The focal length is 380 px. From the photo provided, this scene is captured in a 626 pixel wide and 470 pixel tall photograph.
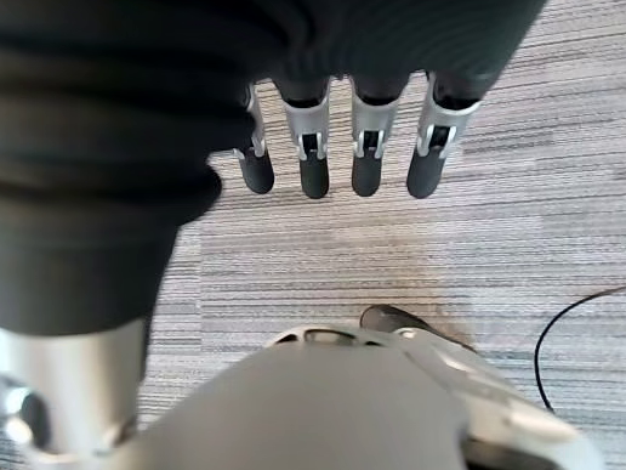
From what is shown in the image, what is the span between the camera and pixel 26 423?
0.070m

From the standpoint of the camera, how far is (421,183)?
16.5 cm

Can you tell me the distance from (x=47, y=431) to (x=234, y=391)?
0.050 meters

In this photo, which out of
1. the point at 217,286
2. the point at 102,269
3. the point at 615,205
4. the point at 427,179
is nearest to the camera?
the point at 102,269

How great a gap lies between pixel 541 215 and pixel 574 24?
0.311 metres

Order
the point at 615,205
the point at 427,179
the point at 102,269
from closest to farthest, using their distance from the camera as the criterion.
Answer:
the point at 102,269, the point at 427,179, the point at 615,205

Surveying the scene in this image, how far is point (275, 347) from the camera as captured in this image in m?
0.140

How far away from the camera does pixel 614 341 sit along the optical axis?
0.572 metres

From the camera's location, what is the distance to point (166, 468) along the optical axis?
0.278 feet

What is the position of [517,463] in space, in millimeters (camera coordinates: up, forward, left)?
(-71, 117, -64)

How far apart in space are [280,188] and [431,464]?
0.647 m

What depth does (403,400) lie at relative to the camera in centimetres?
11.9

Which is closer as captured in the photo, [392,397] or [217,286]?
[392,397]

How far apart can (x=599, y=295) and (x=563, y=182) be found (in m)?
0.181

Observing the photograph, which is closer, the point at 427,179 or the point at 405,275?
the point at 427,179

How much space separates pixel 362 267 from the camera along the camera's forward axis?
664 millimetres

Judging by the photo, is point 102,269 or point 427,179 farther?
point 427,179

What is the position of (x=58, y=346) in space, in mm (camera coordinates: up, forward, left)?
(-19, 66, 44)

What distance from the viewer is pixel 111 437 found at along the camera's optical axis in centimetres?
7.9

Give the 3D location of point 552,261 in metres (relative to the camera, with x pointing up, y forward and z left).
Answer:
(-0.042, 0.598, -0.373)

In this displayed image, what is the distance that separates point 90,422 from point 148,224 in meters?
0.046

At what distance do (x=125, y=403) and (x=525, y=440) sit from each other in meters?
0.139

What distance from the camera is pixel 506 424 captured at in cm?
13.8
